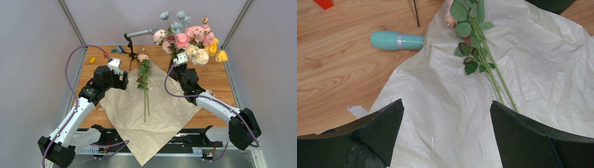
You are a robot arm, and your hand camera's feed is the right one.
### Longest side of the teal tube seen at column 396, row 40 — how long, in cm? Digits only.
11.9

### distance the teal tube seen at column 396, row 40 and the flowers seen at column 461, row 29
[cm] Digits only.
14.7

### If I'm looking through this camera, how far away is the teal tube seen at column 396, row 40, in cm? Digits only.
33.9

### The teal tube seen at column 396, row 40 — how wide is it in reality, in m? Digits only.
0.038

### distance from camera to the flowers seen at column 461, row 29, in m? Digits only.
0.326

